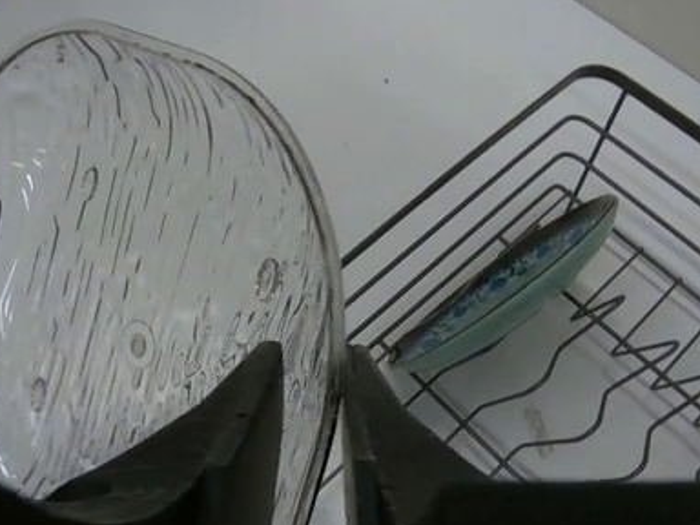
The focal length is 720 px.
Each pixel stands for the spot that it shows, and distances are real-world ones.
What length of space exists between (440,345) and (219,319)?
0.644 feet

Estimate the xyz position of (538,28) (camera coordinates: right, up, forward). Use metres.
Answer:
(0.155, 0.192, 0.590)

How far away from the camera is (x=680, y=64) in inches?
22.39

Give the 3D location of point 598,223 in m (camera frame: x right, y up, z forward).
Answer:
(0.117, 0.018, 0.337)

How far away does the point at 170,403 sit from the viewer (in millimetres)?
176

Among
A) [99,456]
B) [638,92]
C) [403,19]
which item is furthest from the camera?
[403,19]

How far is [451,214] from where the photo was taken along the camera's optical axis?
502 mm

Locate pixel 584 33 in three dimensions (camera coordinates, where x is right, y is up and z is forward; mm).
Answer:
(191, 187, 587)

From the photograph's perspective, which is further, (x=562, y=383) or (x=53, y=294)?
(x=562, y=383)

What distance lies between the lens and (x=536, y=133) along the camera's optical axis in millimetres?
540

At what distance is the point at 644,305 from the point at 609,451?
4.07 inches

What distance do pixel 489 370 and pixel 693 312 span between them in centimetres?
14.5

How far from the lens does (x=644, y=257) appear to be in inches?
19.28

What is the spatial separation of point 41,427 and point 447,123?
41.1cm

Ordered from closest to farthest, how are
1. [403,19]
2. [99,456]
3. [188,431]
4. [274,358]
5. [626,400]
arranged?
[188,431] < [274,358] < [99,456] < [626,400] < [403,19]

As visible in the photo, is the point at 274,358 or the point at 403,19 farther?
the point at 403,19

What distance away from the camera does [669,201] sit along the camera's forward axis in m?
0.51

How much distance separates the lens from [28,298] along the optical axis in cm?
19.8

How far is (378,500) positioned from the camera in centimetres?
7.2

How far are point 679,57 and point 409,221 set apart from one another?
264 mm

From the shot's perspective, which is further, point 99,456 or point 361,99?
point 361,99

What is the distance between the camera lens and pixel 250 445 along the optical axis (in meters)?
0.10

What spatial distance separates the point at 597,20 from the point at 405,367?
0.37 meters
